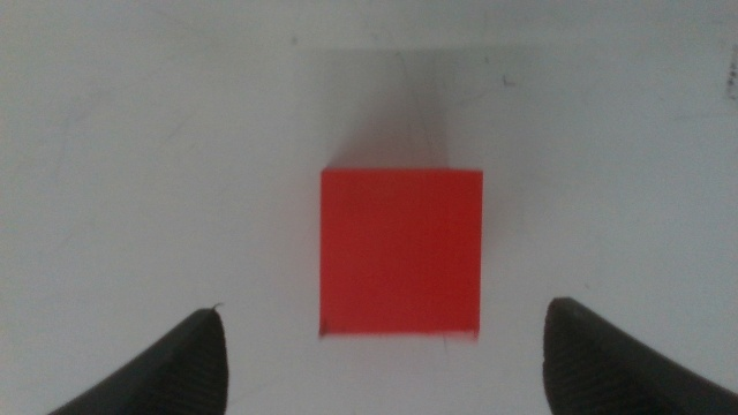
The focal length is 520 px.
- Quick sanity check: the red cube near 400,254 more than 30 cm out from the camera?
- No
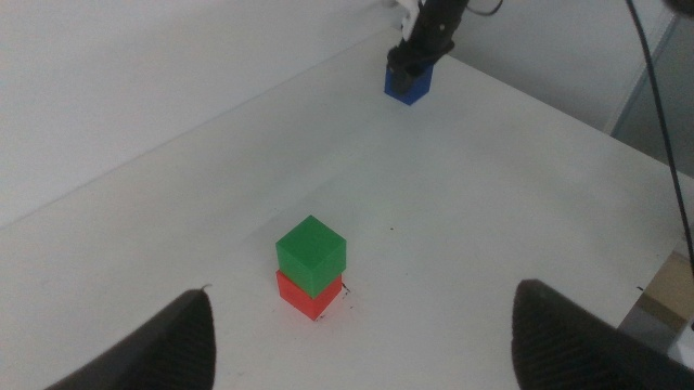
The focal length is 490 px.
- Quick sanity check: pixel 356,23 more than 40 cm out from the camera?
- Yes
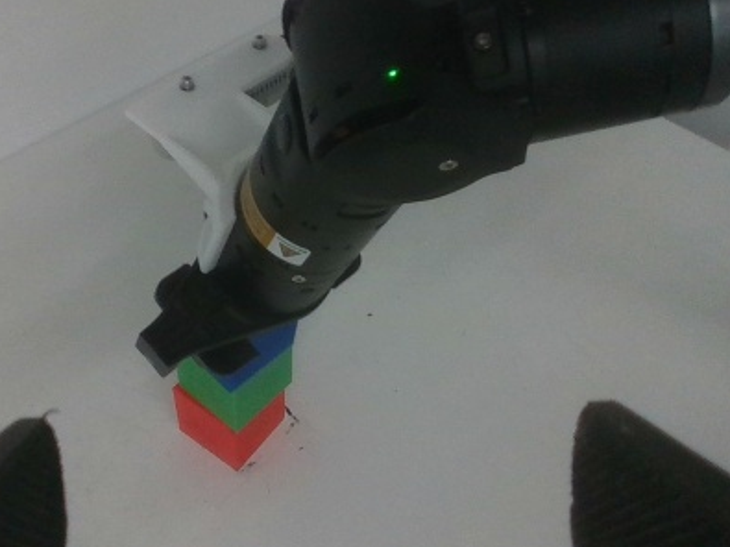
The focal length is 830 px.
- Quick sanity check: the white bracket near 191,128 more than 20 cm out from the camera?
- Yes
